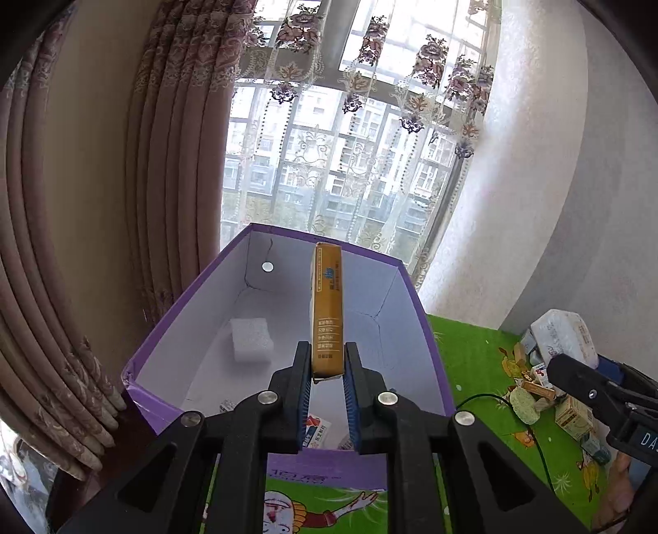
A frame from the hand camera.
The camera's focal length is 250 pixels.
Give me the range from the camera to the surface at (421, 185). Roughly is fine.
681 millimetres.
Give me the range from the camera to the narrow yellow carton at (328, 312). Roughly is fine.
110 millimetres.
Give me the range from the camera to the white sponge at (252, 340). Roughly is fine.
284 millimetres.
